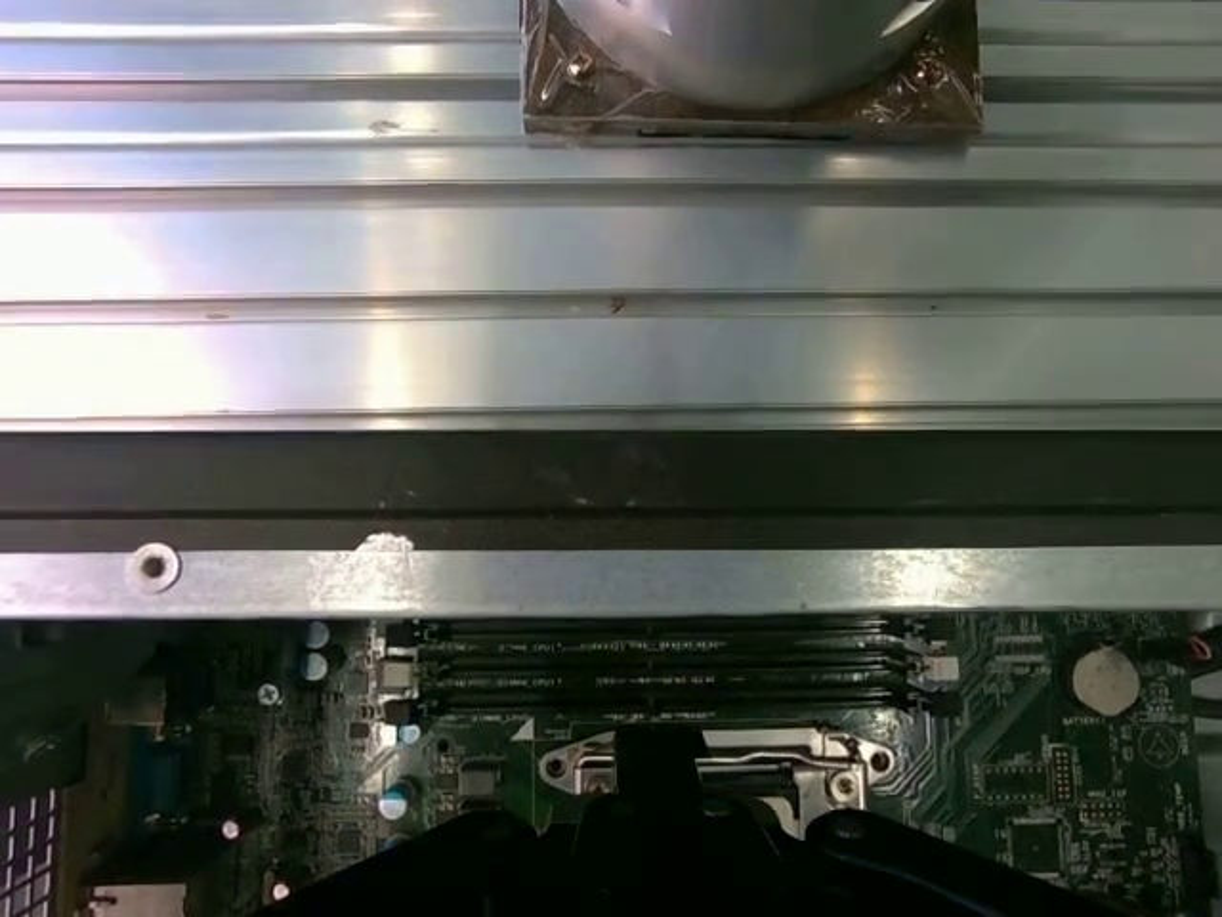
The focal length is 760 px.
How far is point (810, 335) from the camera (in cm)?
26.5
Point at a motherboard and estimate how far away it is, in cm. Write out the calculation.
Location: (1020, 736)
Edges: (180, 764), (1194, 764)
Apparent span = 1194 - 180 = 1014 px
Actual span ≈ 30.0 cm
Distance = focal length * actual span / apparent span = 760 * 30.0 / 1014 = 22.5 cm
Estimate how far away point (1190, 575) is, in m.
0.078
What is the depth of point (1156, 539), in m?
0.078
